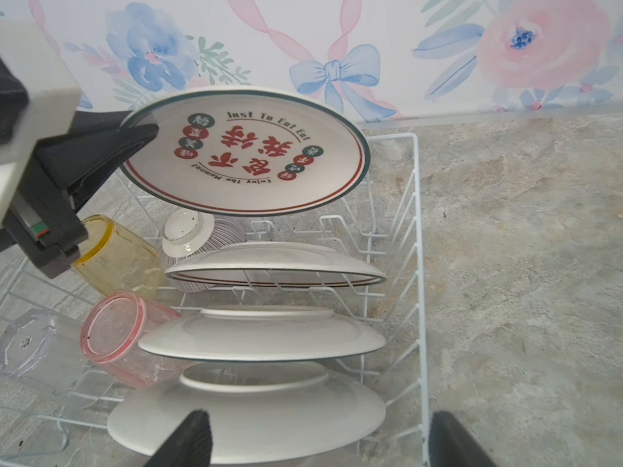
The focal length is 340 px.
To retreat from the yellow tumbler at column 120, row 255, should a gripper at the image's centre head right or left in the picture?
right
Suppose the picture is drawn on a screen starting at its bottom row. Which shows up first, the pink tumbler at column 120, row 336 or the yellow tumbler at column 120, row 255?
the pink tumbler
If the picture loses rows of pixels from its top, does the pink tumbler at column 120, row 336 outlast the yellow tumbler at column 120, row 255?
yes
